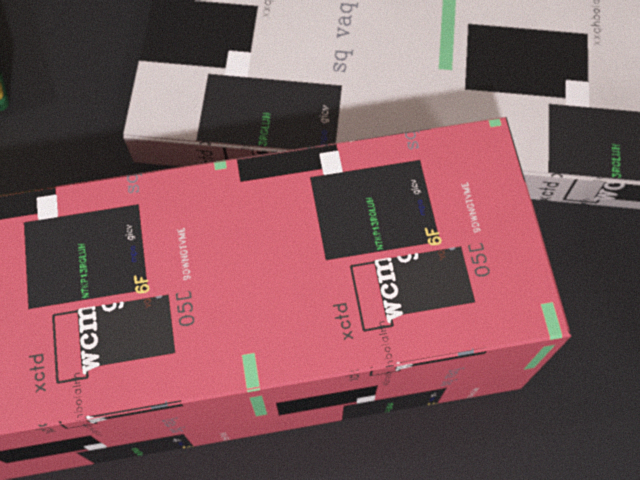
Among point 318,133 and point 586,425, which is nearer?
point 586,425

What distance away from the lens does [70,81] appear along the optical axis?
36.4 centimetres

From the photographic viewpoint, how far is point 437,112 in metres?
0.33

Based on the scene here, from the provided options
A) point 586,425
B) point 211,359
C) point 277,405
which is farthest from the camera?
point 586,425

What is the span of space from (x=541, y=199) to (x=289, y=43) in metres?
0.12

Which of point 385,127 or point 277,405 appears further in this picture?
point 385,127

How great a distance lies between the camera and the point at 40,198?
267 mm

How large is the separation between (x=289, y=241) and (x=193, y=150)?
9.0cm

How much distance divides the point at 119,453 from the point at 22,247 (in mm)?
81

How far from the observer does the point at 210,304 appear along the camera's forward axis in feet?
0.83

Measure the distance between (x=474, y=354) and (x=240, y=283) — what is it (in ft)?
0.23

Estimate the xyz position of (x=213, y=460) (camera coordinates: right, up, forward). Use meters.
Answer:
(-0.037, -0.077, 0.306)

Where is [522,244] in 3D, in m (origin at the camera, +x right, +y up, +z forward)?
(0.060, -0.001, 0.261)

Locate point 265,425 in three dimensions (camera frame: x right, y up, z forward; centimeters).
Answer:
(-1.8, -6.2, 29.5)

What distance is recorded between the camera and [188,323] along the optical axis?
25.2cm

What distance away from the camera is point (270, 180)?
0.883ft

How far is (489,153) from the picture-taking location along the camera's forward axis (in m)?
0.27

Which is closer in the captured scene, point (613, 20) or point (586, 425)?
point (586, 425)

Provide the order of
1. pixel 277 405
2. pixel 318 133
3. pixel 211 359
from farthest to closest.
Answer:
pixel 318 133, pixel 277 405, pixel 211 359

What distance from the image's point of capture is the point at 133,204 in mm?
266

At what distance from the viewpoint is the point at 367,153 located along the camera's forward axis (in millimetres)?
273

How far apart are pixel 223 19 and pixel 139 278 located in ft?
0.45

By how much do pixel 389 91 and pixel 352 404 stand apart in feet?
0.40
